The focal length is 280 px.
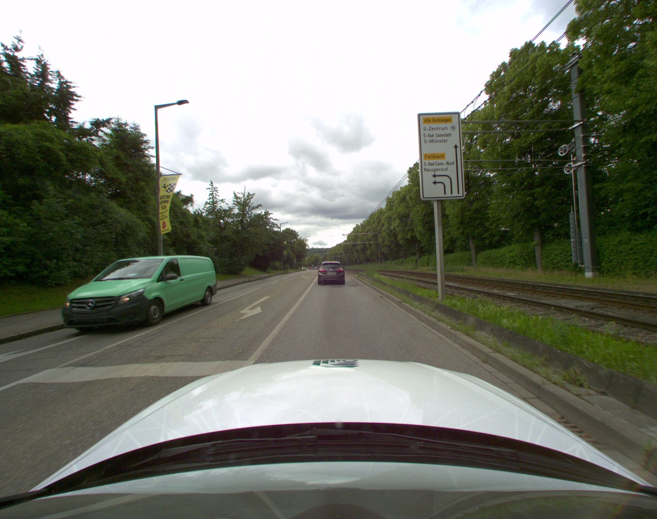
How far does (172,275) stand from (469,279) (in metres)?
17.8

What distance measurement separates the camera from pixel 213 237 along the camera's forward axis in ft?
92.5

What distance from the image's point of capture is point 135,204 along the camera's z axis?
19.3 meters

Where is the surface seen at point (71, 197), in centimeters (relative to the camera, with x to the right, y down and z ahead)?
(-1250, -300, 1353)

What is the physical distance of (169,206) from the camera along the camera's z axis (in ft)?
51.9

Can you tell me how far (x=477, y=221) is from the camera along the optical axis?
2501 cm

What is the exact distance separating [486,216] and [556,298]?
16.9 m

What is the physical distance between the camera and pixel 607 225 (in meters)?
14.9

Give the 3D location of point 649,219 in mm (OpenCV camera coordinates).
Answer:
(14312, -1765, 12157)

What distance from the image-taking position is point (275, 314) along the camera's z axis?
25.2 feet

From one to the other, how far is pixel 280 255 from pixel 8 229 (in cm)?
3785

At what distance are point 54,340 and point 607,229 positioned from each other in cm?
2298

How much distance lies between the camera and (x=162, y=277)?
26.0 feet

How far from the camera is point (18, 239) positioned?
9.80 metres

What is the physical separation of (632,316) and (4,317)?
17028mm

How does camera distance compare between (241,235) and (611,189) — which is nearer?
(611,189)

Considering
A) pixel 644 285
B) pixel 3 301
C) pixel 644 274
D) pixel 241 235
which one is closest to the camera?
pixel 3 301

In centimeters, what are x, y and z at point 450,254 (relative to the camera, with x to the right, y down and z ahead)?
(1373, -50, 3096)

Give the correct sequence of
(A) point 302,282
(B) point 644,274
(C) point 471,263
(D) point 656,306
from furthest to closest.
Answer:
1. (C) point 471,263
2. (A) point 302,282
3. (B) point 644,274
4. (D) point 656,306

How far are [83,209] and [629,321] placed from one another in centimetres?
2063

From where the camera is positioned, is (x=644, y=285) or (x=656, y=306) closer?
(x=656, y=306)

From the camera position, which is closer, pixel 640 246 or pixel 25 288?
pixel 25 288

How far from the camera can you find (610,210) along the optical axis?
49.3 feet
